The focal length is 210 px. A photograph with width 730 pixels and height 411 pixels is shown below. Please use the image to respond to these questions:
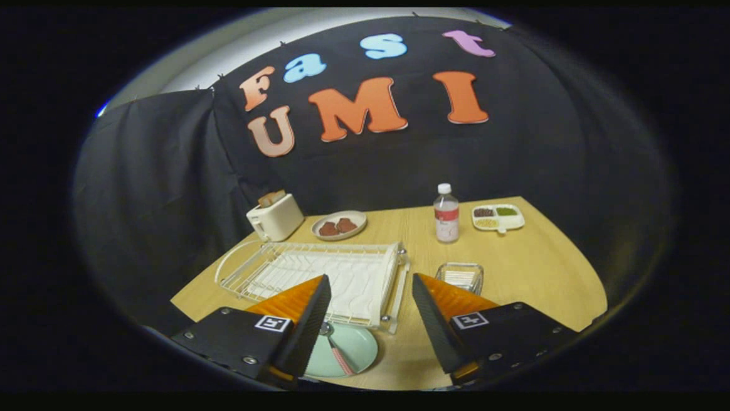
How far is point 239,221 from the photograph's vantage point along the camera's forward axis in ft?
3.394

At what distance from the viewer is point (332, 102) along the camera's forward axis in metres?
0.663

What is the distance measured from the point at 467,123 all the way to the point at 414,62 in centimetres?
30.6

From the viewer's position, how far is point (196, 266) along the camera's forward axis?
0.847 meters

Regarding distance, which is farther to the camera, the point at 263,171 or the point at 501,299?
the point at 263,171

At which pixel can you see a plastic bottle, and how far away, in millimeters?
(446,214), 433 millimeters

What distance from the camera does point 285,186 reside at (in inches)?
35.18

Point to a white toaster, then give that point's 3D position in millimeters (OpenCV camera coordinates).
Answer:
(275, 217), at (-315, 47, 671)

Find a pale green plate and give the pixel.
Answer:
(349, 350)

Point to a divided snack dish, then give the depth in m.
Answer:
[498,218], 0.486 m

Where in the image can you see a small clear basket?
[460, 277]

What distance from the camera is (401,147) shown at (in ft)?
2.187

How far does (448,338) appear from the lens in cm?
6.2

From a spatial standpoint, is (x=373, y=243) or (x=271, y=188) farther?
(x=271, y=188)

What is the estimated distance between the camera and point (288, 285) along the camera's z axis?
17.69 inches

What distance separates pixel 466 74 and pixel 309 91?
0.581m

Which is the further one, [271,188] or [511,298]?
[271,188]

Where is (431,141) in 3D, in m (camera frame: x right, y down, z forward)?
(0.219, -0.243, 0.626)

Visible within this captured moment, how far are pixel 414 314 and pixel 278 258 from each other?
17.54 inches

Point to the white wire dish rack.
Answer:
[355,282]

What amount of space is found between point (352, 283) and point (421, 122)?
0.586 m

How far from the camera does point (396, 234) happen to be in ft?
1.914

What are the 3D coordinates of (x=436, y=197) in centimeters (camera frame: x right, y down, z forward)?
(25.1, -3.3, 69.5)
